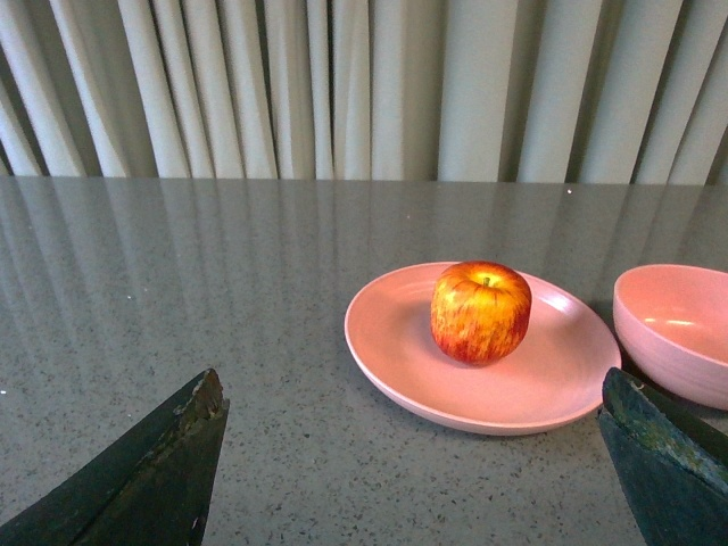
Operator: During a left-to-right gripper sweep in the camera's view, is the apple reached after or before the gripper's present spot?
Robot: after
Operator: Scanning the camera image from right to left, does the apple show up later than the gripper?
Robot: no
